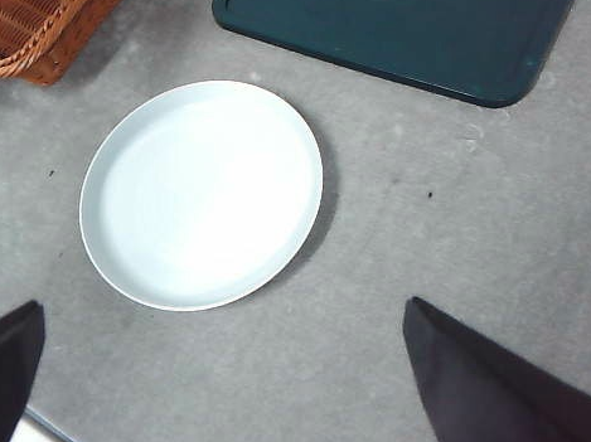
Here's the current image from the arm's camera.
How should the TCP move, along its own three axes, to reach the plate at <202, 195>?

1.7 centimeters left, 9.3 centimeters down, 28.9 centimeters forward

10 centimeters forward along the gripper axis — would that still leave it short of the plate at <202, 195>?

Yes

